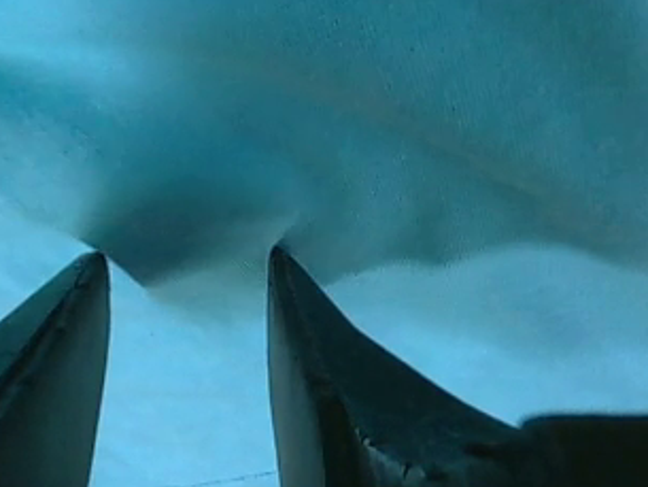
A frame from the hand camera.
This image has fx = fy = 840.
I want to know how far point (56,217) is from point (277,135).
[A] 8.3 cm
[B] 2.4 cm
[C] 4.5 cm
[C] 4.5 cm

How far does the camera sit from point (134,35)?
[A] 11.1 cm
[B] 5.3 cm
[A] 11.1 cm

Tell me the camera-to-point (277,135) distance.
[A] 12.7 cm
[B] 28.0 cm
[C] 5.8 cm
[A] 12.7 cm

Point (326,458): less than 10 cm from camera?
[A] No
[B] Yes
[B] Yes

